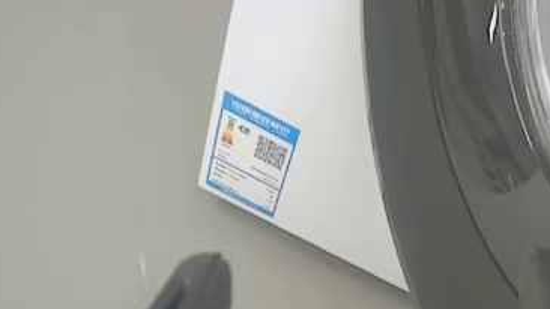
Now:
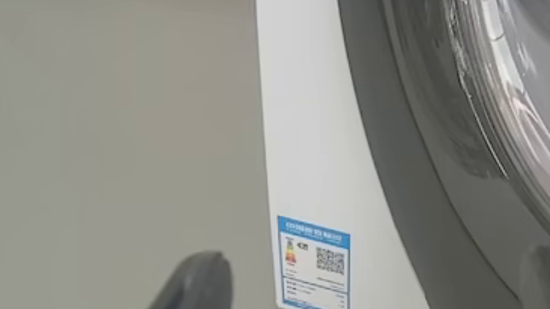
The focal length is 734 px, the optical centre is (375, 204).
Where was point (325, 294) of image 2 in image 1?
[254, 185]
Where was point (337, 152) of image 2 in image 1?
[310, 45]
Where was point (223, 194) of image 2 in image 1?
[157, 51]
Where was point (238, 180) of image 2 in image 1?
[176, 40]
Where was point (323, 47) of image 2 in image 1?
out of view
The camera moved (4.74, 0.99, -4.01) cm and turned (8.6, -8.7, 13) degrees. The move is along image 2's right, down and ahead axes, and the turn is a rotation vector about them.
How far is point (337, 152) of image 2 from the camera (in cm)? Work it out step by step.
Same point in image 1: (310, 45)
Lens distortion: small
Corrected for the turn = (310, 45) rotated by (-8.6, 8.7, -13) degrees = (400, 163)
Disparity in x = 400 − 337 = 63 px
Pixels from centre = 400 − 375 = 25 px
Depth = (focal length × move right − pixels from centre × move ahead) ÷ disparity = (734 × 4.74 − 25 × (-4.01)) ÷ 63 = (3479.16 − (-100.25)) ÷ 63 = 3579.41 ÷ 63 = 56.8 cm
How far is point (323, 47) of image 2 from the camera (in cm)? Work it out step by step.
Same point in image 1: out of view, so can't triangulate
Estimated depth ≈ 51.8 cm
